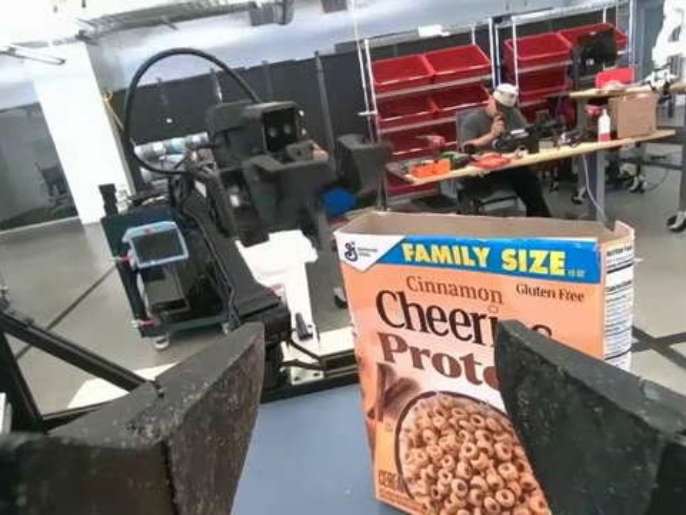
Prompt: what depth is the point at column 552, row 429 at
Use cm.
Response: It's roughly 8.2 centimeters from the lens.

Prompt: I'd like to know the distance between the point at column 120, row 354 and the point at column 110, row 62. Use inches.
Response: Somewhere around 127.8 inches.

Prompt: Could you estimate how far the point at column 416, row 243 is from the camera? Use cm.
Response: Close to 33.5 centimeters.

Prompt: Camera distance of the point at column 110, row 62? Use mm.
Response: The camera is 4499 millimeters from the point at column 110, row 62.

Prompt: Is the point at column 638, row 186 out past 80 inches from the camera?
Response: yes

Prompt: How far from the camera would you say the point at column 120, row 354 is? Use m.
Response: Somewhere near 2.703 meters.

